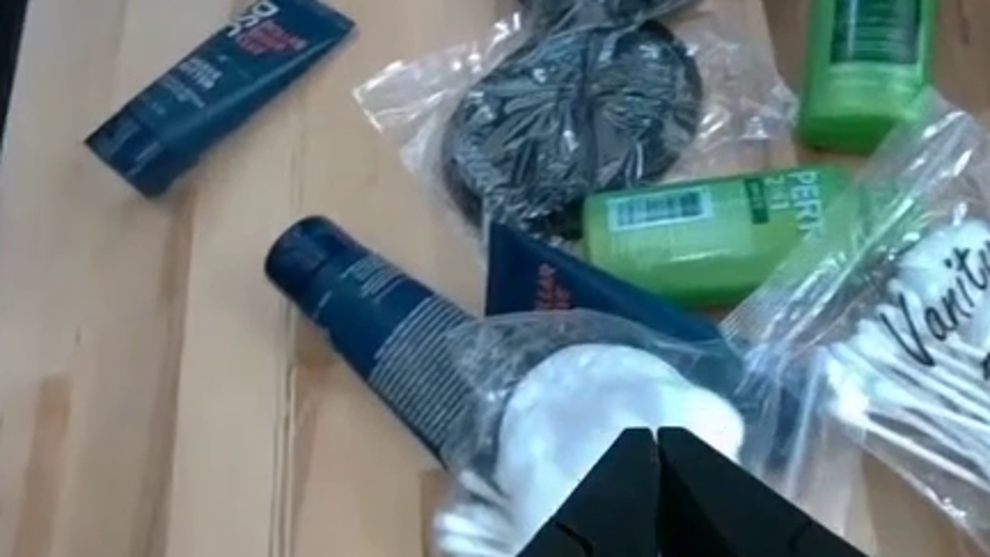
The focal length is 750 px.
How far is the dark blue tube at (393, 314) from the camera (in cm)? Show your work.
Real size ≈ 3.3 cm
Opposite edges: (346, 361), (423, 285)
Size in the image = √((423 − 346)² + (361 − 285)²) = 108 px
Depth = focal length × real size / size in the image = 750 × 3.3 / 108 = 22.9 cm
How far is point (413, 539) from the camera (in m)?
0.227
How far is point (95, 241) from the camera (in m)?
0.282
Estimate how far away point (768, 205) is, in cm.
21.6
